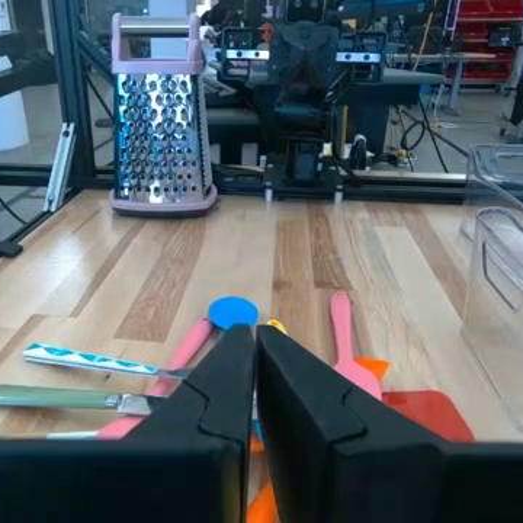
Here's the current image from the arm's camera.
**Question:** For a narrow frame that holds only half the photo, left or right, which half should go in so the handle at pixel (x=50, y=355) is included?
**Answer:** Left

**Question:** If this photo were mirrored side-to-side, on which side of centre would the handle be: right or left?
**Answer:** Right

